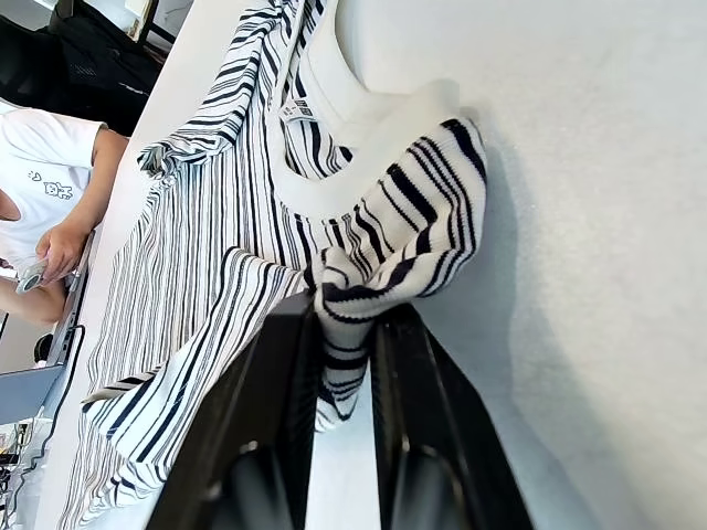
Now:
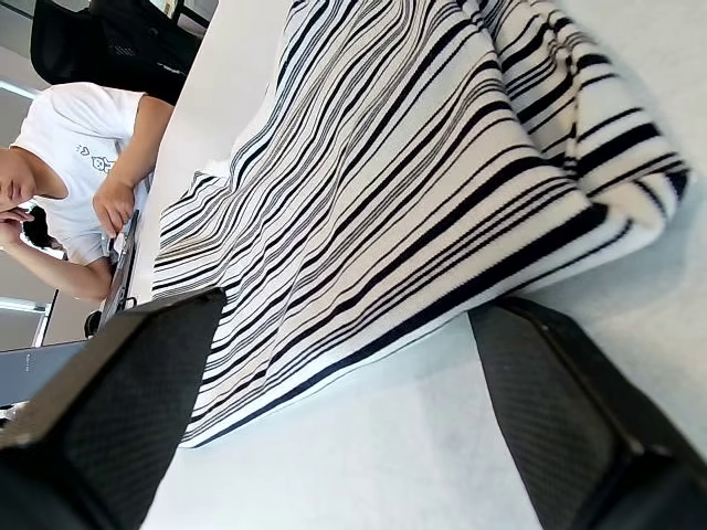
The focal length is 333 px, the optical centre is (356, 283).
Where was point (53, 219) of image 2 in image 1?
[4, 240]
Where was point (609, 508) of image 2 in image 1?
on the gripper
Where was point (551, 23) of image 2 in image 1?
moved
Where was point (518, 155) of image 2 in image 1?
moved
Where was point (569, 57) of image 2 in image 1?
moved
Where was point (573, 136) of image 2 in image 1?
moved
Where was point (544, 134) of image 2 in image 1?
moved
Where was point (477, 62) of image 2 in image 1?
moved
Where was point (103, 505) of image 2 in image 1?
on the gripper
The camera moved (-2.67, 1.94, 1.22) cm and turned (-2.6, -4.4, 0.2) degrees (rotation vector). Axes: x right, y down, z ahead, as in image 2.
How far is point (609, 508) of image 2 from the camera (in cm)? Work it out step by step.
In image 1: it moves with the camera, so can't triangulate
Depth by eye ≈ 4.7 cm
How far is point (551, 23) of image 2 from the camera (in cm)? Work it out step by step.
In image 1: it moved, so can't triangulate
Depth by eye ≈ 9.3 cm
